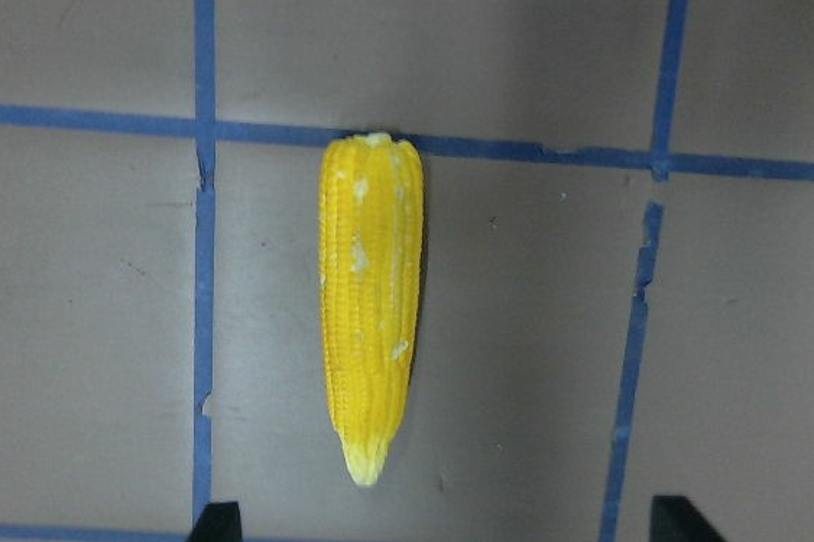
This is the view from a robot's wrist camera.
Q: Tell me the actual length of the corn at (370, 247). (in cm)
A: Estimated 17.2 centimeters.
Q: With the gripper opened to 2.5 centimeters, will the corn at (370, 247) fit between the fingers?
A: no
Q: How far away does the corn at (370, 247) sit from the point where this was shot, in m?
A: The corn at (370, 247) sits about 0.294 meters away.
